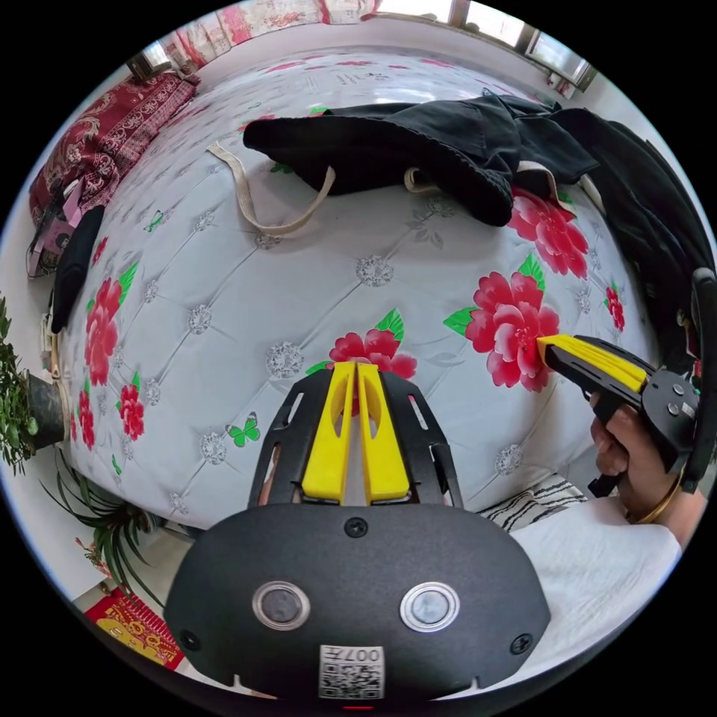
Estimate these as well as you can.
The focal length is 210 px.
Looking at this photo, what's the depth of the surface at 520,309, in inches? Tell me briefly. Looking through the camera, the surface at 520,309 is about 6.2 in away.
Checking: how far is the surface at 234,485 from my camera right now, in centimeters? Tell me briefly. From the viewpoint of this photo, the surface at 234,485 is 14.6 cm away.
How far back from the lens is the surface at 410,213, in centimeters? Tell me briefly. The camera is separated from the surface at 410,213 by 16.5 cm.
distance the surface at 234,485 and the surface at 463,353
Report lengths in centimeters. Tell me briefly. Straight-line distance, the surface at 234,485 to the surface at 463,353: 22.5 cm.
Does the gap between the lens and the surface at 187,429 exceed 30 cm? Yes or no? no
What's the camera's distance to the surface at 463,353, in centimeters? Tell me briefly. The estimated depth of the surface at 463,353 from the camera is 15.6 cm.
